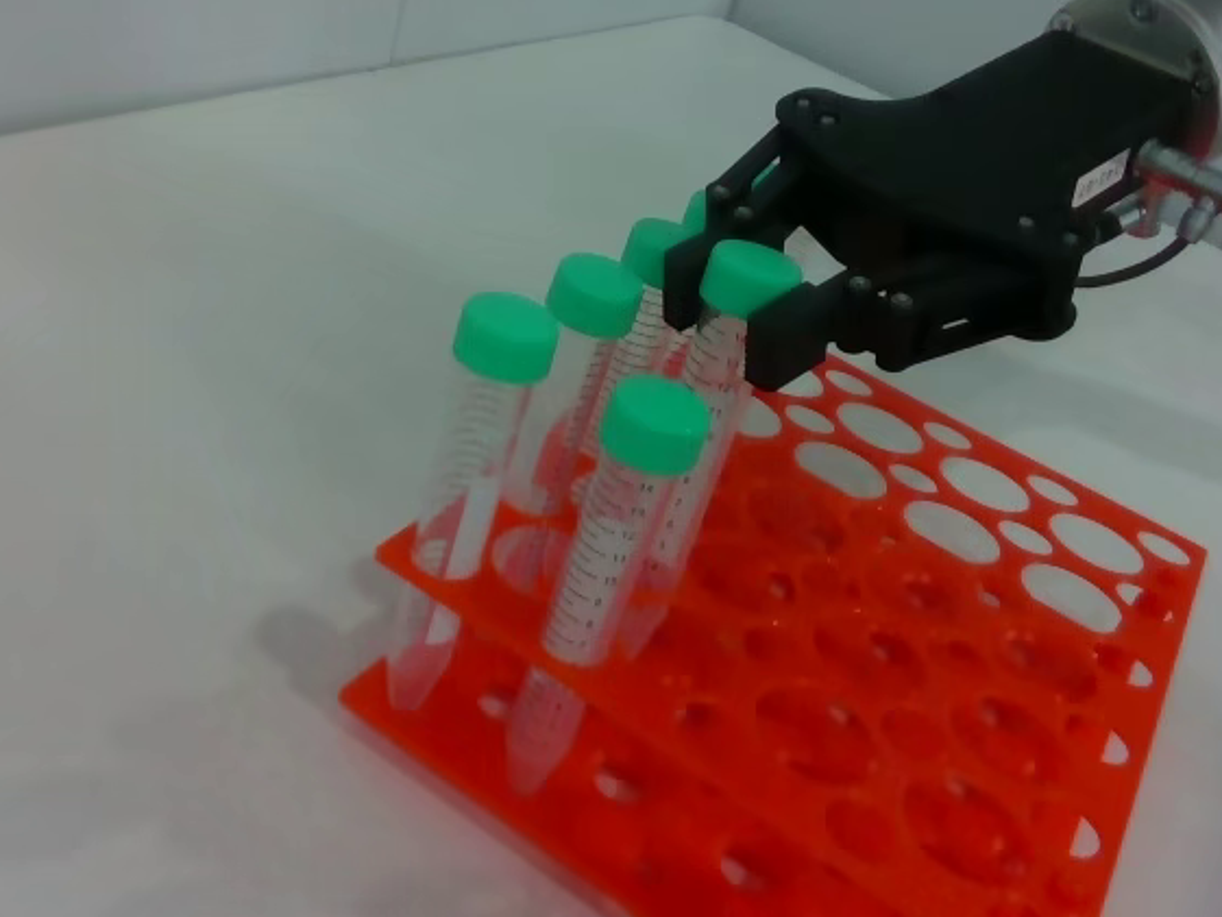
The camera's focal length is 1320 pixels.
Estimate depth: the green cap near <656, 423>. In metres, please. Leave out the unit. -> 0.256
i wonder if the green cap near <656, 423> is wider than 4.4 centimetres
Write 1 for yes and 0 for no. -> 0
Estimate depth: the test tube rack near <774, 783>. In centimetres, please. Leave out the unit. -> 27.7
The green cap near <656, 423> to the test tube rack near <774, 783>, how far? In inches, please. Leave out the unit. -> 3.2
